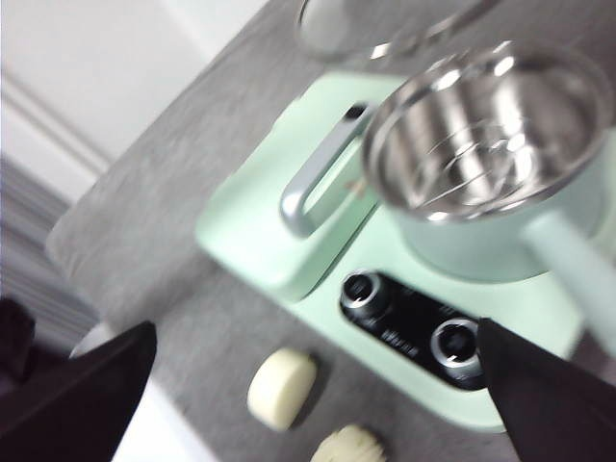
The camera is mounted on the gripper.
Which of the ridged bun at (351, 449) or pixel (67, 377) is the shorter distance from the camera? Pixel (67, 377).
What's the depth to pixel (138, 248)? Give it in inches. About 25.5 inches.
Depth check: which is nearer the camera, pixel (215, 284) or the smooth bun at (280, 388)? The smooth bun at (280, 388), I think.
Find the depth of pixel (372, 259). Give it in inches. About 14.5 inches.
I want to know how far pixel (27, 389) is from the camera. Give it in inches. Roughly 3.4 inches.
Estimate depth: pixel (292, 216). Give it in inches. Depth: 14.1 inches.
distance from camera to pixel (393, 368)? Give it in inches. It's about 12.1 inches away.
